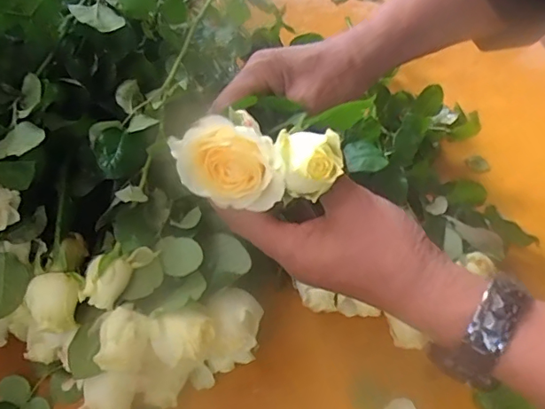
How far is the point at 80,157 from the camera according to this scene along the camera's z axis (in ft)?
1.458

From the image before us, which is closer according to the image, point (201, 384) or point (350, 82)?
point (350, 82)

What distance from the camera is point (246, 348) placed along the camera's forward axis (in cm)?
41.1

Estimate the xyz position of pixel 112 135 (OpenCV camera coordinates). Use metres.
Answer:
(-0.138, -0.060, 0.434)

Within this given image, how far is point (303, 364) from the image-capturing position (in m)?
0.462

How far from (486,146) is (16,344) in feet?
1.817

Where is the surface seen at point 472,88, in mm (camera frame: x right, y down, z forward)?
(278, -162, 723)

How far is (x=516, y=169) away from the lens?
611mm

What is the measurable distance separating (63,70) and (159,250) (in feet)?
0.667

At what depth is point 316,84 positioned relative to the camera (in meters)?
0.366

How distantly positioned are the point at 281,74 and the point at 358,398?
0.276 metres

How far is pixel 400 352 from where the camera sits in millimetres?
462

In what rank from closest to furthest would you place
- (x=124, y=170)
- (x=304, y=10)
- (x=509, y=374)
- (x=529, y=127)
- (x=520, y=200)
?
(x=509, y=374)
(x=124, y=170)
(x=520, y=200)
(x=529, y=127)
(x=304, y=10)

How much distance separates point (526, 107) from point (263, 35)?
0.385 metres

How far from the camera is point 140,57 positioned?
51.5cm

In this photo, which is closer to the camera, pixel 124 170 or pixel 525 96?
pixel 124 170

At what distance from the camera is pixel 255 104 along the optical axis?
0.352m

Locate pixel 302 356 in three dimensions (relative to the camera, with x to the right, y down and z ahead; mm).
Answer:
(27, 138, 467)

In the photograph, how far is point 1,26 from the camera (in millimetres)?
427

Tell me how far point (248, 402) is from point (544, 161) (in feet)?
1.449

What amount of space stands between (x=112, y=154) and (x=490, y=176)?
0.427 metres

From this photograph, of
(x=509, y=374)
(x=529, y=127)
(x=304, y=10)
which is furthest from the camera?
(x=304, y=10)

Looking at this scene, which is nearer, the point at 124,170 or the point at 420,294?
the point at 420,294
